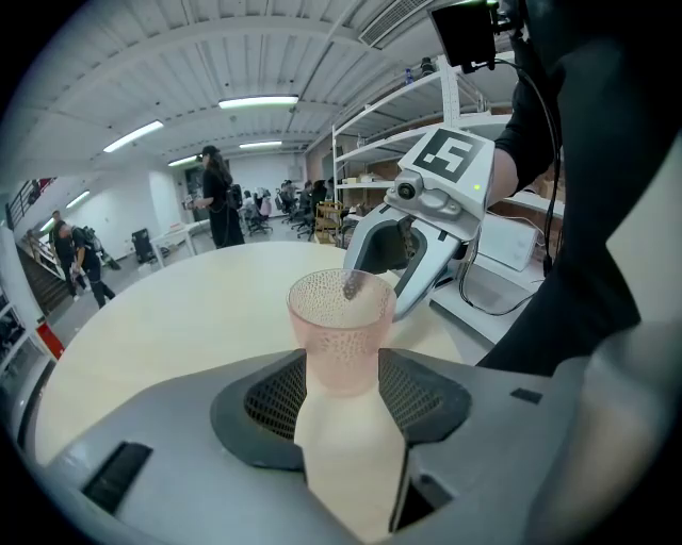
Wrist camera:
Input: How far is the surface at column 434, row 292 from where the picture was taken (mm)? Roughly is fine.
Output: 1279 mm
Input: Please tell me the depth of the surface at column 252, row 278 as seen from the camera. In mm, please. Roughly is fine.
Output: 397 mm
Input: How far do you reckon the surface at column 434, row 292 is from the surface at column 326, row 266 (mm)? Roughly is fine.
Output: 1210 mm
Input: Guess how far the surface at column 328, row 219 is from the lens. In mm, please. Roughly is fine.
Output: 2791 mm
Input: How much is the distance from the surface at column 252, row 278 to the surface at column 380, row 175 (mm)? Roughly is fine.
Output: 2637 mm
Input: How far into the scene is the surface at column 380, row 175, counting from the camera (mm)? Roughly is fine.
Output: 2331 mm
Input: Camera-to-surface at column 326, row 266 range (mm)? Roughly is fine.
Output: 439 mm
